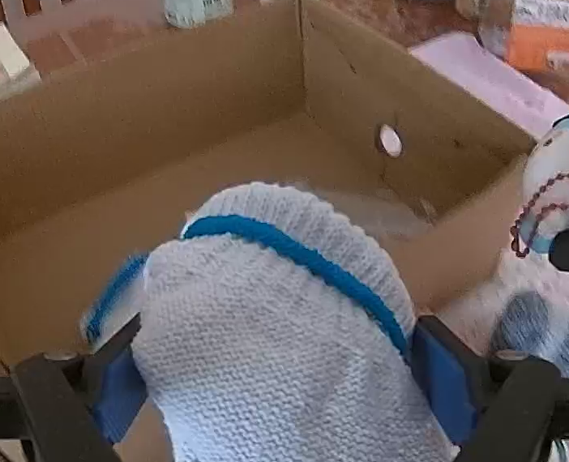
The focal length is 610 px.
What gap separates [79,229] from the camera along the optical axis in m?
0.398

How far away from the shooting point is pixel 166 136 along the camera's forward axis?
42.1 centimetres

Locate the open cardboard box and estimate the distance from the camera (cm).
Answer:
[133,141], 40.7 cm

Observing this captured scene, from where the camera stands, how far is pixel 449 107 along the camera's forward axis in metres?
0.336

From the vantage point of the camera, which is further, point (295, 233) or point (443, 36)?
point (443, 36)

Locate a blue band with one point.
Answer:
(305, 258)

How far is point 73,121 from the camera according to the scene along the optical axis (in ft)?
1.211

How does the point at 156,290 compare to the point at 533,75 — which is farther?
the point at 533,75

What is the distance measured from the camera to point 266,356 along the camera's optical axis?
4.62 inches

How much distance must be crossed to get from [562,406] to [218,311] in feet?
0.226

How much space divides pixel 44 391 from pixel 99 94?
31.2 cm

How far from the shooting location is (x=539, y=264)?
367 millimetres

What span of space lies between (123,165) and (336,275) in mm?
316

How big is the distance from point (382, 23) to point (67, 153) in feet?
1.192

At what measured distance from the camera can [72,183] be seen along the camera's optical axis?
1.309ft

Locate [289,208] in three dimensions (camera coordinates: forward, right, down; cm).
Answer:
(13.8, 0.1, -0.5)

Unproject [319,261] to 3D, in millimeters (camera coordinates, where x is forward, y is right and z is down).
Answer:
(132, 8, 7)

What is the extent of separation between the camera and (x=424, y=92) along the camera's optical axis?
0.350 metres

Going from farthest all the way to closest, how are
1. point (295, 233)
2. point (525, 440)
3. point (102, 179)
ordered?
point (102, 179)
point (295, 233)
point (525, 440)
